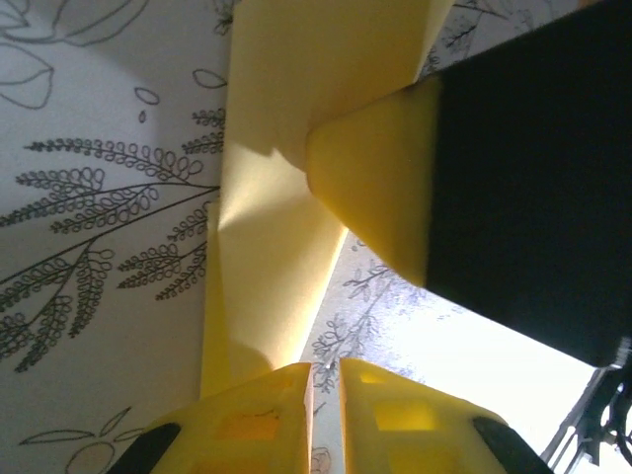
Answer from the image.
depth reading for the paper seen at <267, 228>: 4 inches
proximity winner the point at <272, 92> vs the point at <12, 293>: The point at <12, 293>
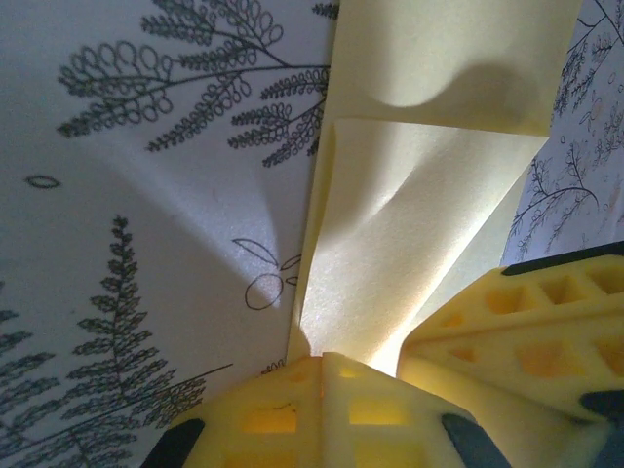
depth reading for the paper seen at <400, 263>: 4 inches
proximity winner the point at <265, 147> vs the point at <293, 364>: The point at <265, 147>
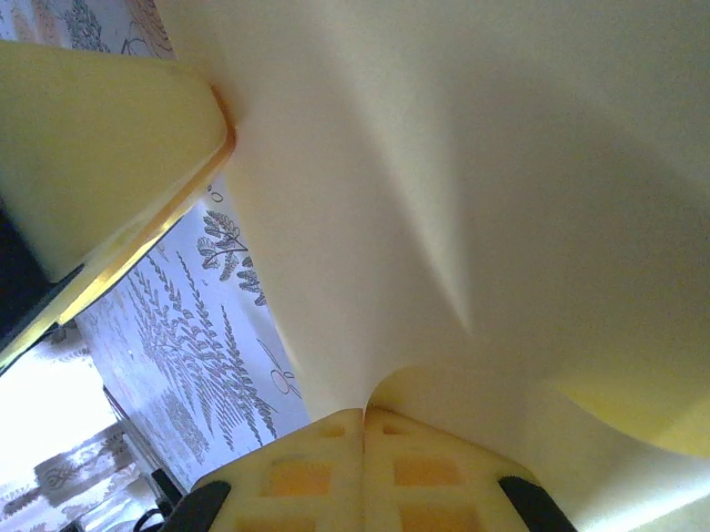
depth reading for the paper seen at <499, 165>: 2 inches
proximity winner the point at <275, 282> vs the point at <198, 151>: The point at <198, 151>
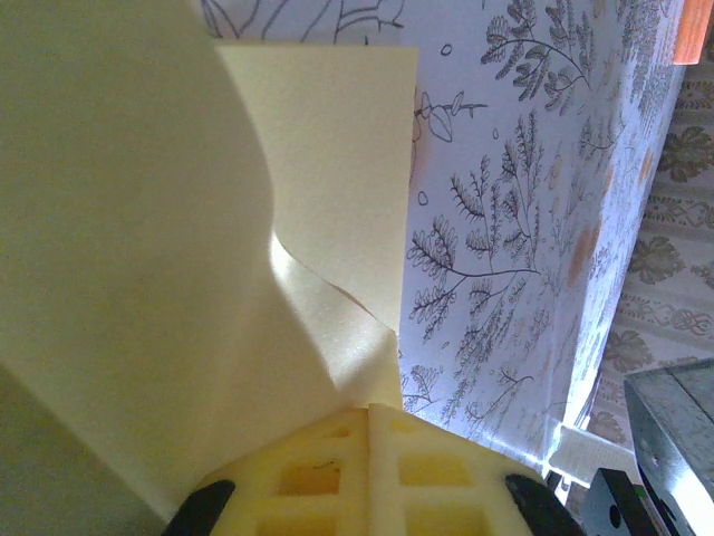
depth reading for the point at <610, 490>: 6 inches
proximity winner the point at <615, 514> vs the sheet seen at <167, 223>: The sheet seen at <167, 223>
